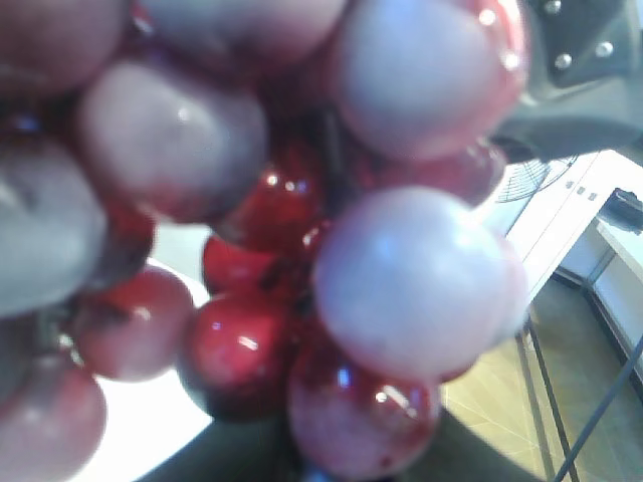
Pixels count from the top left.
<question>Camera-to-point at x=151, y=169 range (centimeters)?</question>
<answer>approx. 6 cm</answer>
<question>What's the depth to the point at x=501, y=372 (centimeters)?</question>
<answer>approx. 231 cm</answer>
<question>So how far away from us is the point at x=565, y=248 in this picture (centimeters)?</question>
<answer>approx. 246 cm</answer>
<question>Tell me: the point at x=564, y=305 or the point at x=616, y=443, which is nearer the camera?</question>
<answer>the point at x=616, y=443</answer>
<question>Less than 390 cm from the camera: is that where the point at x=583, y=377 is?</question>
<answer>yes</answer>
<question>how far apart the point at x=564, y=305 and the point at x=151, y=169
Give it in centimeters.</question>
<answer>approx. 365 cm</answer>
